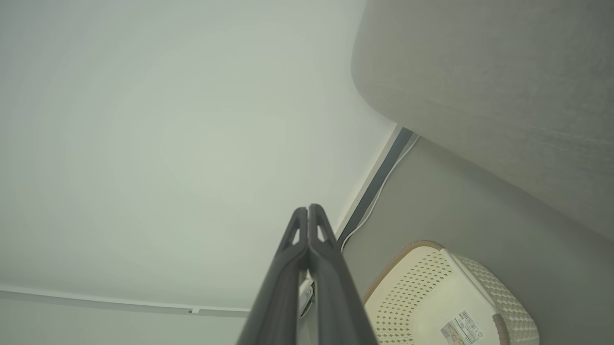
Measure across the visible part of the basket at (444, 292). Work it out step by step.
Physical size: about 26.3 cm
Endpoints: (366, 292), (510, 292)
Size in the image = 510 - 366 = 144 px
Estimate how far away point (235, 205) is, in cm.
75.8
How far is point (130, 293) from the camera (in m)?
0.849
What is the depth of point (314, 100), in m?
0.641
